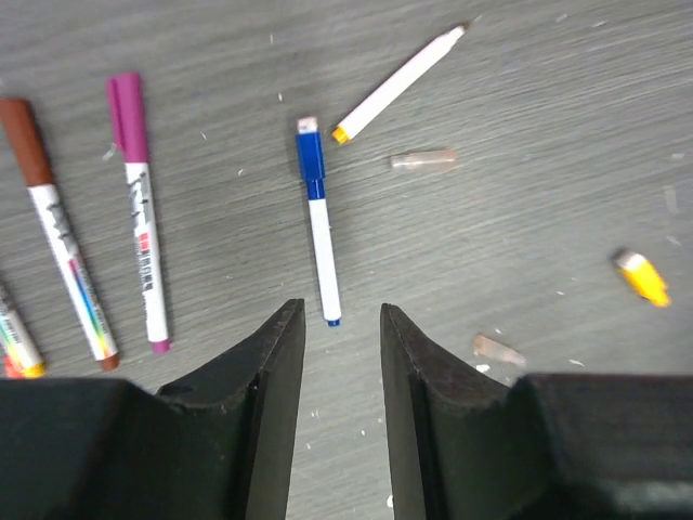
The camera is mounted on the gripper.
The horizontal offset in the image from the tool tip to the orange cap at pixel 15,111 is 14.9 cm left.
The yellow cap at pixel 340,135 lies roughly 10.3 cm from the fingertips.
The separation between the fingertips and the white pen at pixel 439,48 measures 14.8 cm.
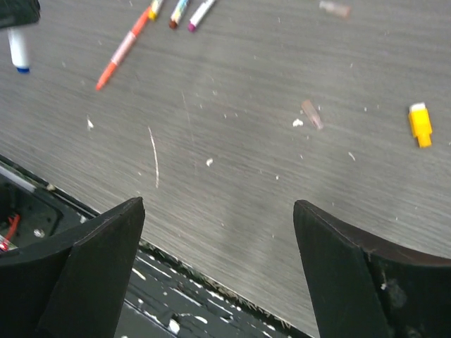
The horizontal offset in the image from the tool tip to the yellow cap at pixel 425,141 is 18.8 cm right.
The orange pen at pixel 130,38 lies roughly 33.3 cm from the fingertips.
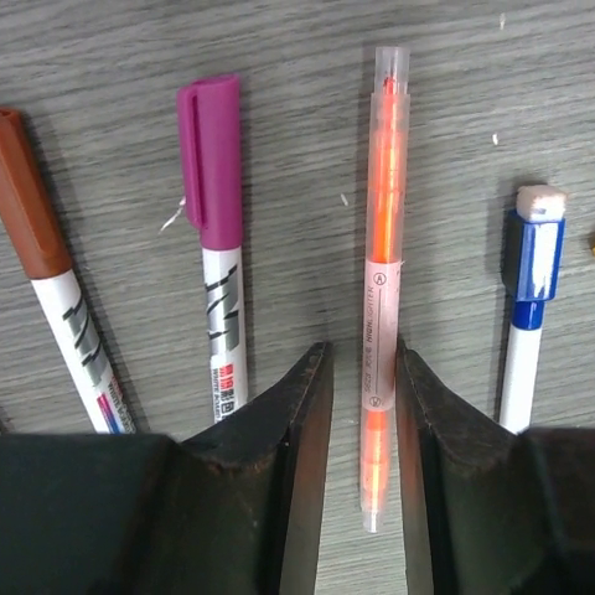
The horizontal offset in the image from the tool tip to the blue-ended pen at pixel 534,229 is 4.5 cm right.
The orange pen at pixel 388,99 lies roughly 7.3 cm from the fingertips.
